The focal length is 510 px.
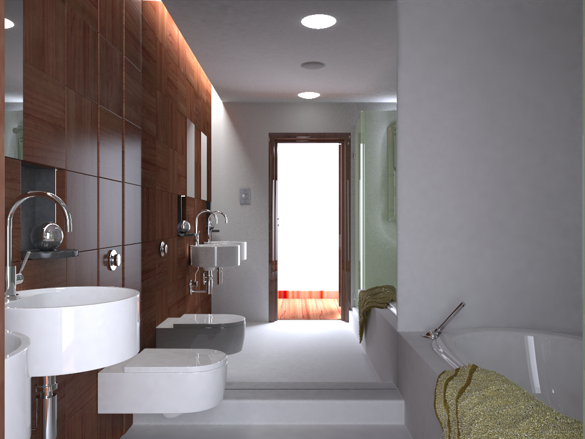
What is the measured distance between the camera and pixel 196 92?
285 cm

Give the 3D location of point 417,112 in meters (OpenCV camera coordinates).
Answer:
(0.71, -0.60, 2.87)

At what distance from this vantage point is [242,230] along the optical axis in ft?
9.33

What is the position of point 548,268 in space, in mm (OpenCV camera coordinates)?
(1450, 280, 2867)

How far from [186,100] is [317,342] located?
1.54m

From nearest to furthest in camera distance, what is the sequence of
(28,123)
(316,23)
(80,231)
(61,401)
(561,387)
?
(28,123) → (61,401) → (80,231) → (561,387) → (316,23)

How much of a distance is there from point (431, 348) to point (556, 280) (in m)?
0.94

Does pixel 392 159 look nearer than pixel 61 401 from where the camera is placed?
No

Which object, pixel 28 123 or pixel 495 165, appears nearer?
pixel 28 123

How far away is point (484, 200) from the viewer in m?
2.87

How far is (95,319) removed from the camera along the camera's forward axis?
1.29 meters

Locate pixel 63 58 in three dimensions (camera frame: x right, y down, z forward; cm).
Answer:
(-86, -60, 190)

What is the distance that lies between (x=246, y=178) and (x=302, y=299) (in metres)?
0.75

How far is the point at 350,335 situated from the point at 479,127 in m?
1.38

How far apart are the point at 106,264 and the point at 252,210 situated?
858 mm

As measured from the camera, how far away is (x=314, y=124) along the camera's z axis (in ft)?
9.33

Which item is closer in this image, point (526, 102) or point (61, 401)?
point (61, 401)

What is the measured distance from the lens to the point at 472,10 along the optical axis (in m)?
2.87

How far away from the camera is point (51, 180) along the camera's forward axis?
1.92 m

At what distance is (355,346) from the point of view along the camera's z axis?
9.34ft

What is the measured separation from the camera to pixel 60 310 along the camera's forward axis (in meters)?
1.25

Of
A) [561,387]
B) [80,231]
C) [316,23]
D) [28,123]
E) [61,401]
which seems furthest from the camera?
[316,23]

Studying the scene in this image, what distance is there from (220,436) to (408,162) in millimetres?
1771
